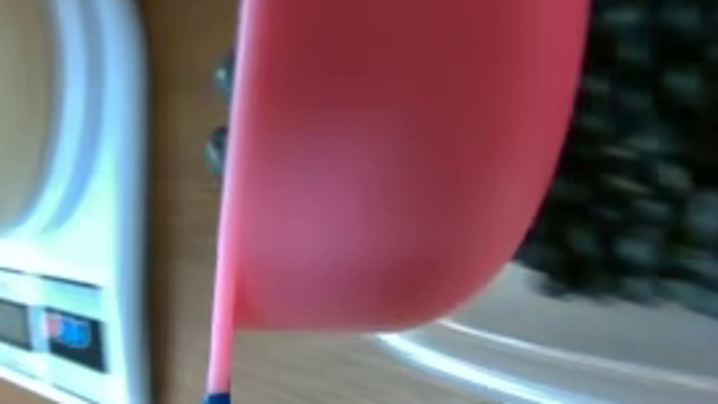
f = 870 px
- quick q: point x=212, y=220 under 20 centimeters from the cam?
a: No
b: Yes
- a
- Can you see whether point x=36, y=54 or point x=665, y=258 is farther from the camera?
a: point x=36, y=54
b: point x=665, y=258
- a
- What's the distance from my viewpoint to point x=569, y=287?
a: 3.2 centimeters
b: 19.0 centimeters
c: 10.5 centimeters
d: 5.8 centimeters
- b
